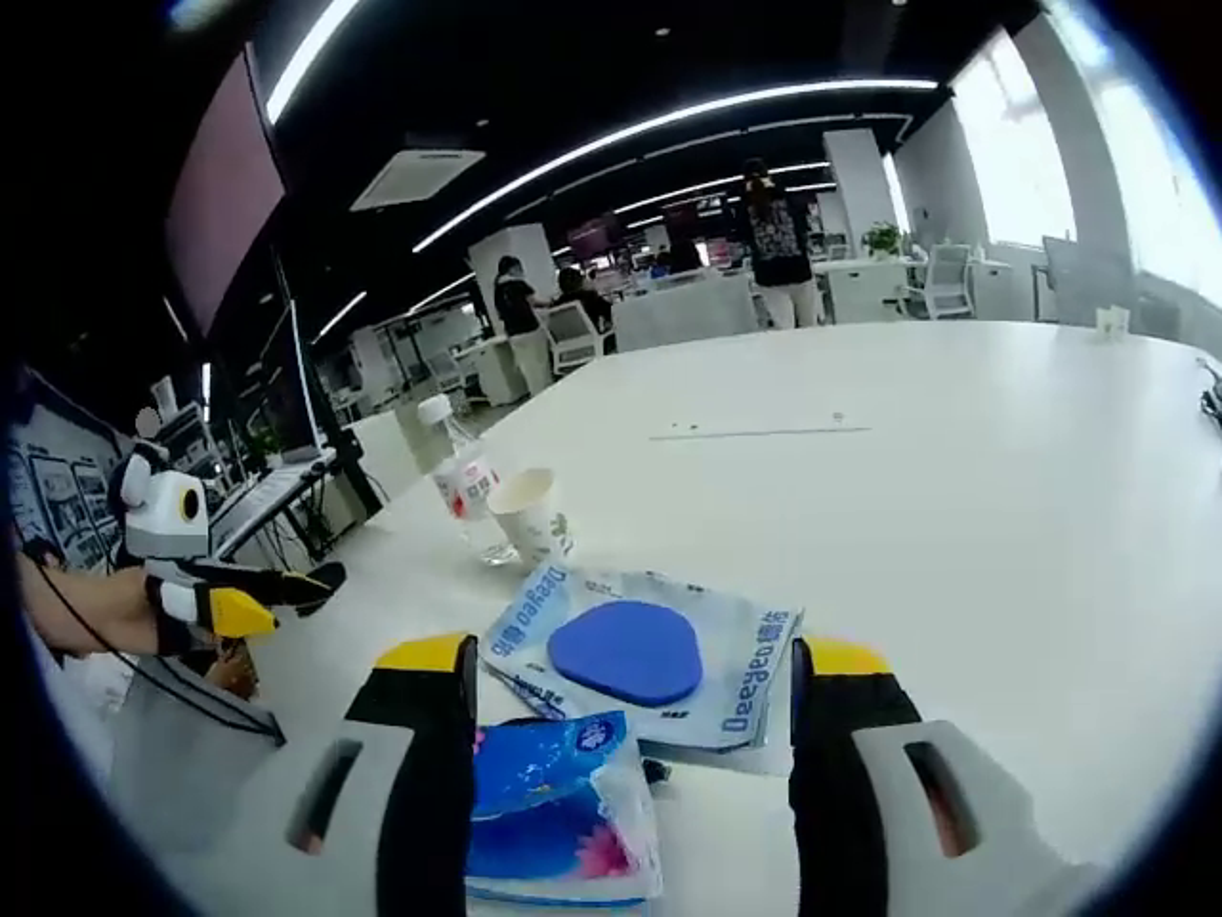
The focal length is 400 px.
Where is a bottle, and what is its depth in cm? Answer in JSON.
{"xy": [464, 476], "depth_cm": 34.7}
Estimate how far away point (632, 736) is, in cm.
15.9
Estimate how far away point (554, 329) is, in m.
3.055
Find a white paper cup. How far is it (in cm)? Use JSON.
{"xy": [524, 505], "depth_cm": 34.6}
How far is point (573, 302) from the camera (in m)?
2.843
